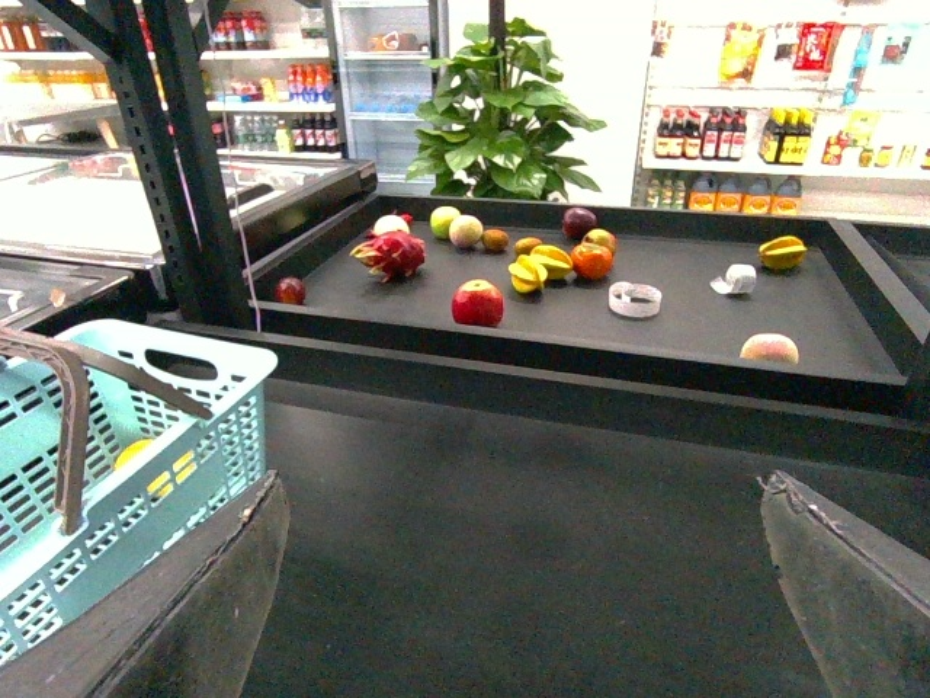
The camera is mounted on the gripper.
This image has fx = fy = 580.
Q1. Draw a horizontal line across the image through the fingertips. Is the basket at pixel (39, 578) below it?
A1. Yes.

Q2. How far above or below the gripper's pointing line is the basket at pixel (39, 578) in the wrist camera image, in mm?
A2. 245 millimetres down.

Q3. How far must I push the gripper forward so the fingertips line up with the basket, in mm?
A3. 176 millimetres.

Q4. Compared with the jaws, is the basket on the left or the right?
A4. Left.

